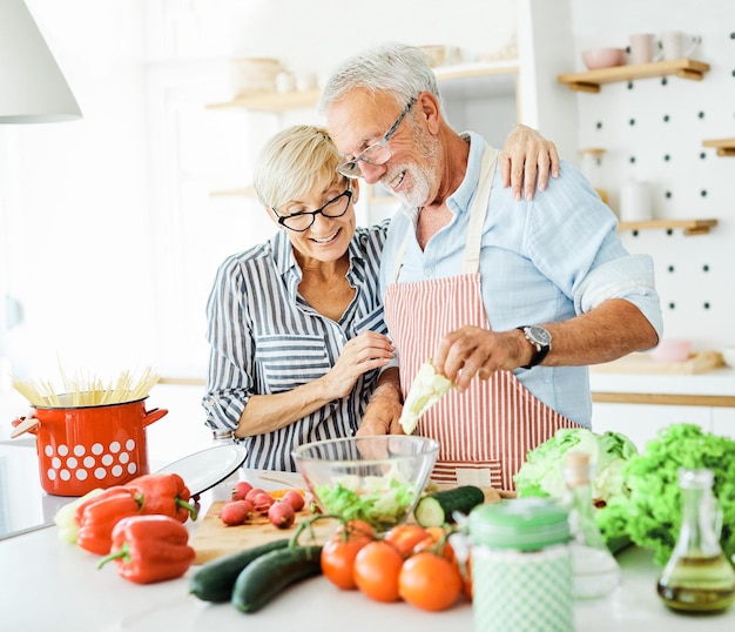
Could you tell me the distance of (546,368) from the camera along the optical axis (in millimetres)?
2145

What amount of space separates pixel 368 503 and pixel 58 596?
471mm

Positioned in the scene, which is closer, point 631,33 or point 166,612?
point 166,612

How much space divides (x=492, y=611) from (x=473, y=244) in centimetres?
115

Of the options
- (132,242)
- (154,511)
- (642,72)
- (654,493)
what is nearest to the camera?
(654,493)

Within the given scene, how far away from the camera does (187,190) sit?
5.61 m

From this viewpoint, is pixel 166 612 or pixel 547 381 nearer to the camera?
pixel 166 612

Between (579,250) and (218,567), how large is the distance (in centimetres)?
105

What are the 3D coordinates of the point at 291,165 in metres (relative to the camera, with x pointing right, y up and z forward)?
(-0.17, 0.33, 2.21)

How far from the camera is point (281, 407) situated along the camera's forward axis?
7.55ft

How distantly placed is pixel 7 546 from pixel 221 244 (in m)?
3.90

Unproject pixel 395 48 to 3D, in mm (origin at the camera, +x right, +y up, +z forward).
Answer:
(60, 580, 2182)

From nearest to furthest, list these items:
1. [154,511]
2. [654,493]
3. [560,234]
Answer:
1. [654,493]
2. [154,511]
3. [560,234]

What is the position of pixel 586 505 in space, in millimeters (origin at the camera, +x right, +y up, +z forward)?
(269, -233, 1233)

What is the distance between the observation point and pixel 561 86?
14.2 ft

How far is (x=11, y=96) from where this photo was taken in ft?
6.91

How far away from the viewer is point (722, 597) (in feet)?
3.93

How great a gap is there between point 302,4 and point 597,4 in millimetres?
1585

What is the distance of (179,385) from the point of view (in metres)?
5.05

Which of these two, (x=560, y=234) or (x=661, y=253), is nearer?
(x=560, y=234)

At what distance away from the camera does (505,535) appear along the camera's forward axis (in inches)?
43.9

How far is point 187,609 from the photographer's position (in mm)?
1367

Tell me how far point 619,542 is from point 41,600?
2.74 ft
